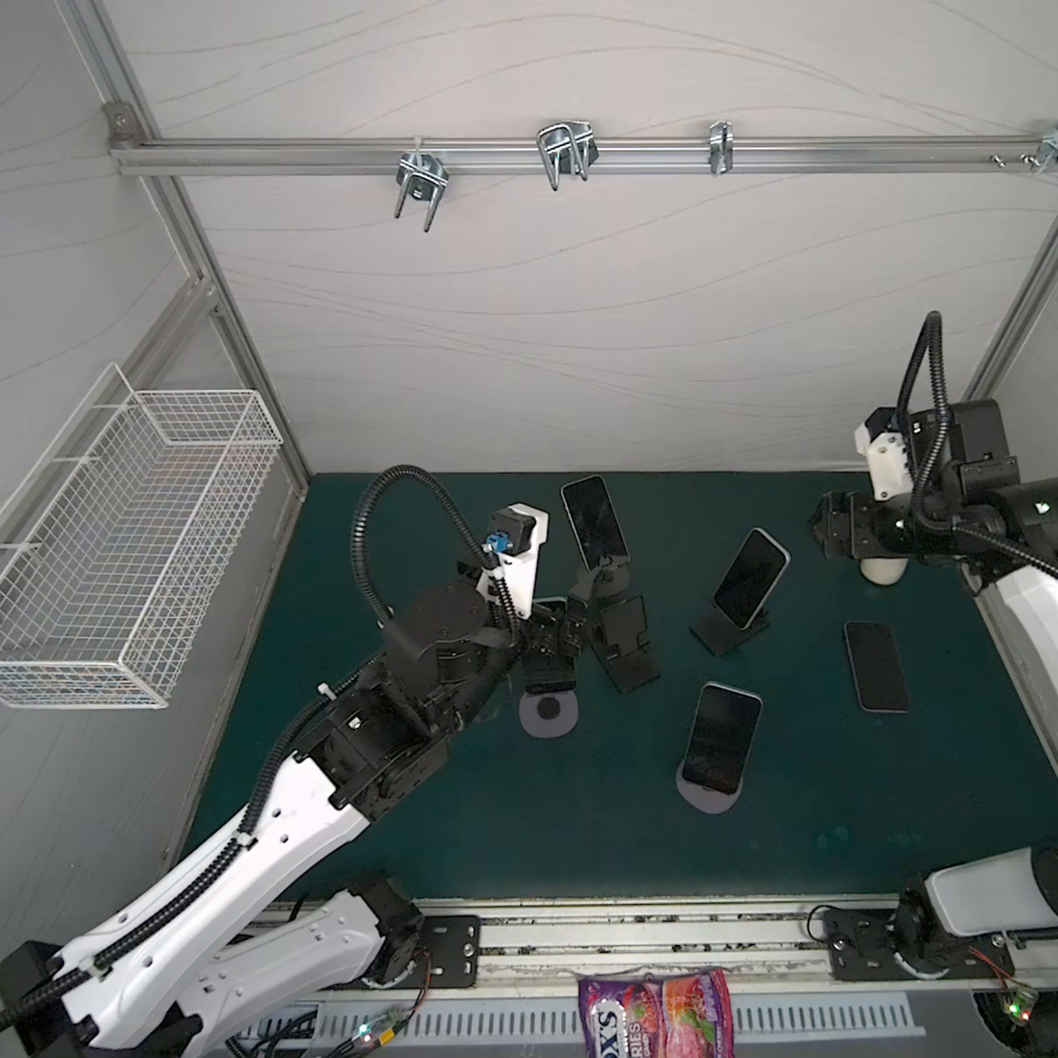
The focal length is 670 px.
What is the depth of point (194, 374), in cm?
96.1
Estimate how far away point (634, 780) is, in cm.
88.9
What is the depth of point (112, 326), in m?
0.783
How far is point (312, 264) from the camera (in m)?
0.947
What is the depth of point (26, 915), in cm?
65.0
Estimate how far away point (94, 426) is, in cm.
73.1
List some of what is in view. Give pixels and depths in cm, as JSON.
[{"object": "pink Fox's candy bag", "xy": [678, 1035], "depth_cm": 67.8}, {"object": "aluminium base rail", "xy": [759, 951], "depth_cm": 76.9}, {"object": "black round stand back", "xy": [607, 585], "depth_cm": 109.2}, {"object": "white wire basket", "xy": [93, 578], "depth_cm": 69.6}, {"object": "grey round stand front", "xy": [715, 801], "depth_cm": 85.4}]
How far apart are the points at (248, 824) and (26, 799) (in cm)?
39.4
